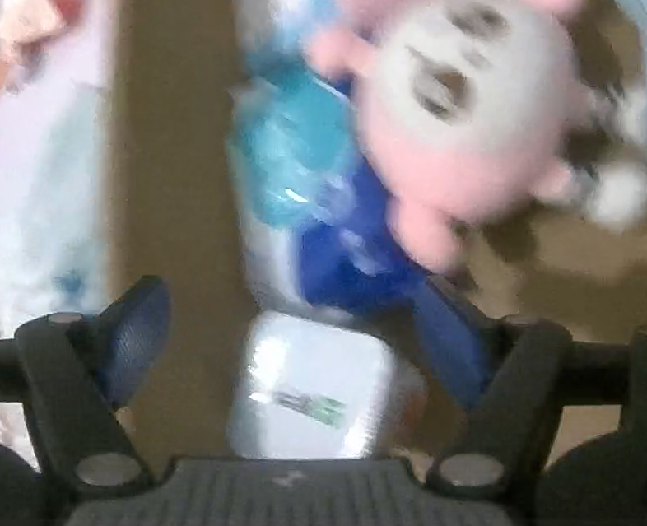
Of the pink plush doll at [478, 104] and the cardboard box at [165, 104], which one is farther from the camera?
cardboard box
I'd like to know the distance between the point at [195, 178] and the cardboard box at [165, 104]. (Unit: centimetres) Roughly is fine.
4
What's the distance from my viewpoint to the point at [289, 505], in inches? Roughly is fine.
2
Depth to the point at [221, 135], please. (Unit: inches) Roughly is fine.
12
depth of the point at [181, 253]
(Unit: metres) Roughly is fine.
0.26
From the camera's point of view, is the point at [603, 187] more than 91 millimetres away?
yes
